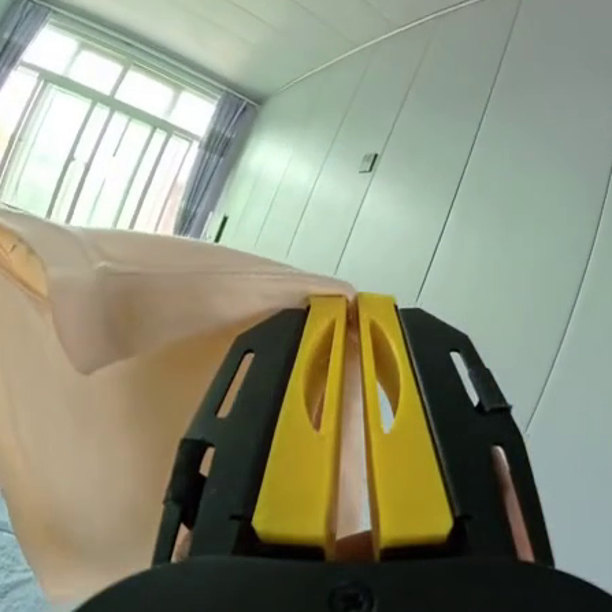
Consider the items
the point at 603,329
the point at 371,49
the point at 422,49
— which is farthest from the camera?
the point at 371,49

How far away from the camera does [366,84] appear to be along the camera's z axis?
7.220ft

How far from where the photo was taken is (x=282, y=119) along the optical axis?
10.238 ft

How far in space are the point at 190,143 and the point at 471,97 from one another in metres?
3.233

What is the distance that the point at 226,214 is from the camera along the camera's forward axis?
140.71 inches

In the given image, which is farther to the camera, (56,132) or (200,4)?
(56,132)

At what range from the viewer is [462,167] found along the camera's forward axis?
1.430 m

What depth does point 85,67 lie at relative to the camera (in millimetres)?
3300

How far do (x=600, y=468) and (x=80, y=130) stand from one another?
4.714m

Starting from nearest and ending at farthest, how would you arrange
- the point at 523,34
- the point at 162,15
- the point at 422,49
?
the point at 523,34
the point at 422,49
the point at 162,15

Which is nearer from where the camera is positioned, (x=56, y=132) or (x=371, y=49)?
(x=371, y=49)

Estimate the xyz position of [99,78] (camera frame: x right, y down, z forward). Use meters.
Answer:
(-2.257, -2.369, 3.394)

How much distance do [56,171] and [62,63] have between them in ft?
3.859

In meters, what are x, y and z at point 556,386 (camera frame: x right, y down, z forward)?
(0.720, 0.234, 0.941)

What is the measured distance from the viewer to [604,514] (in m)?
0.725

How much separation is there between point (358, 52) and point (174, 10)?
1681 mm

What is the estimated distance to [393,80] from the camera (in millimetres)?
1974

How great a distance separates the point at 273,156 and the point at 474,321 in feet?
7.768

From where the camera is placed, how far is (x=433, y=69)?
1.722 m

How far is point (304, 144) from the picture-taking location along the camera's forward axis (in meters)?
2.621

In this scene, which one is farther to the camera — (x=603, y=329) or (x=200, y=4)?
(x=200, y=4)

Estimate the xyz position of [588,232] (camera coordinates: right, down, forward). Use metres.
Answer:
(0.854, -0.236, 0.957)

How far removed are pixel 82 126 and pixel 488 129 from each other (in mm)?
3896
